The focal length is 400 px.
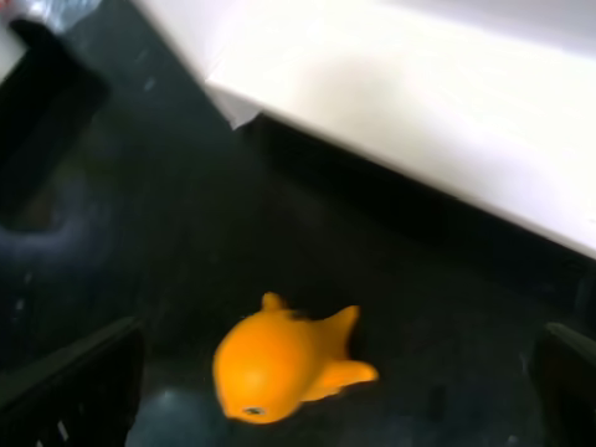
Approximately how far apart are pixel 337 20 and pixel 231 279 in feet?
0.878

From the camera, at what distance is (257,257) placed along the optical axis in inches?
16.07

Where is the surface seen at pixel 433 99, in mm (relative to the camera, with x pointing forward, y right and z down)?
(306, 105, -96)

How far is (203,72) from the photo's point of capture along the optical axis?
39.2cm

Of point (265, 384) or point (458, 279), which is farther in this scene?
point (458, 279)

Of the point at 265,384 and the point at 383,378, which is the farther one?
the point at 383,378

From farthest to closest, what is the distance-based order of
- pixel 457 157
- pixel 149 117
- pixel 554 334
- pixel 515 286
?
pixel 149 117, pixel 515 286, pixel 457 157, pixel 554 334

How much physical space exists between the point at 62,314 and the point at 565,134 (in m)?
0.509

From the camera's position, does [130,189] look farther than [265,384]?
Yes

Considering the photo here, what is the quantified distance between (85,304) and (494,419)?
0.417 metres

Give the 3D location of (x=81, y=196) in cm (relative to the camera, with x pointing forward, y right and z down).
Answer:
(51.6, -27.2, -3.4)

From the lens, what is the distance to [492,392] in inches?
11.86

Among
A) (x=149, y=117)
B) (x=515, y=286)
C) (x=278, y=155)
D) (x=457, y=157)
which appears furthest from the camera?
(x=149, y=117)

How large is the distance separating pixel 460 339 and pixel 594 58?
23.2cm

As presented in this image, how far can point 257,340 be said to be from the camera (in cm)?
23.7

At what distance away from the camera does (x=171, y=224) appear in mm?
457

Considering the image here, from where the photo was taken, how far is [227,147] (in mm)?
476

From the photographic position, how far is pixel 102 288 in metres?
0.452

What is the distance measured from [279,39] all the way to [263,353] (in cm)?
29.3

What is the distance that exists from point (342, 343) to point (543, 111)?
0.770 ft

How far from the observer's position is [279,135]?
45.8cm

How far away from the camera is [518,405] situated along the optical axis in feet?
0.961

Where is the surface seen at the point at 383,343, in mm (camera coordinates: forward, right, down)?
(340, 73, 102)
